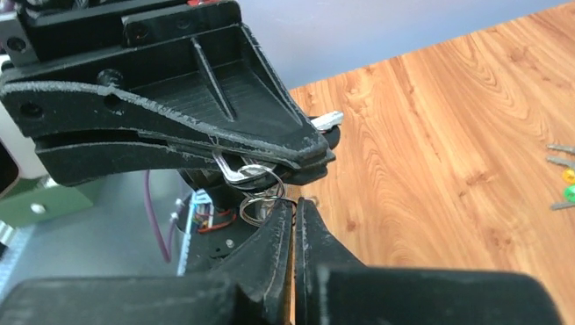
Looking through the camera, the spot at pixel (376,166) is about 0.535 m away.
Looking through the camera, the spot at pixel (536,132) is about 0.481 m away.
The camera is separated from the spot at pixel (314,103) by 0.687 m.
The spot at pixel (506,219) appears at a camera distance of 0.418 m.
With the spot at pixel (436,298) set to zero depth, the spot at pixel (51,77) sits at 0.114 m.
The camera is separated from the spot at pixel (195,96) by 0.156 m.
